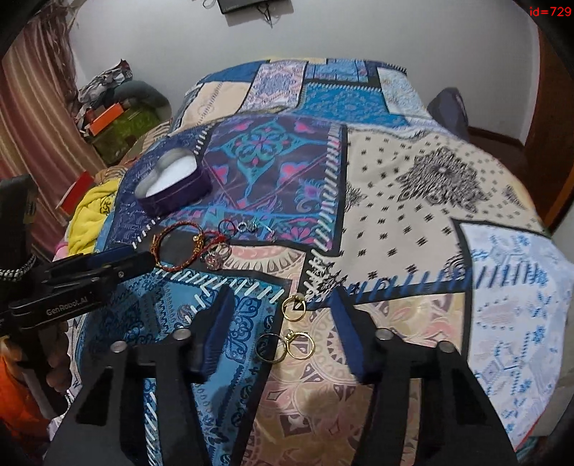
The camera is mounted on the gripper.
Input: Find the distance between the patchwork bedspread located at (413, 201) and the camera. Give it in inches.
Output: ~6.3 inches
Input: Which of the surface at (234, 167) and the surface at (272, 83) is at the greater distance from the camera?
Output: the surface at (272, 83)
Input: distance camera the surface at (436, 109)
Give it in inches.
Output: ~37.1 inches
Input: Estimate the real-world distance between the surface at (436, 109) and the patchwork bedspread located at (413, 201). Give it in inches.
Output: ~54.5 inches
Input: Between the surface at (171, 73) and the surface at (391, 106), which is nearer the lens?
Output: the surface at (391, 106)
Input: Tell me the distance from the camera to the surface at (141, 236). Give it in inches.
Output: ~9.0 inches
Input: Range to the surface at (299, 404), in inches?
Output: ~4.4 inches
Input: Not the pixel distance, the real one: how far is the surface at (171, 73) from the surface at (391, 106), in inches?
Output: ~62.8 inches
